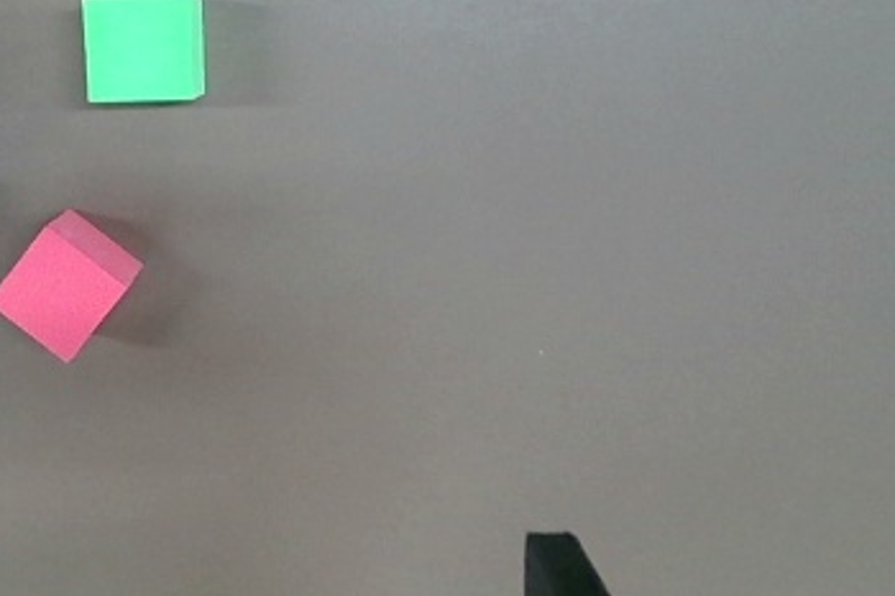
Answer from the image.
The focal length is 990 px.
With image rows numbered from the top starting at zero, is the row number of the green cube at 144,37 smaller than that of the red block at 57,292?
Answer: yes
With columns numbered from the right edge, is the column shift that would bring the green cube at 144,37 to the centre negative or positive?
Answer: negative
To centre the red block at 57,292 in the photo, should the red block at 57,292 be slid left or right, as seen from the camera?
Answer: right
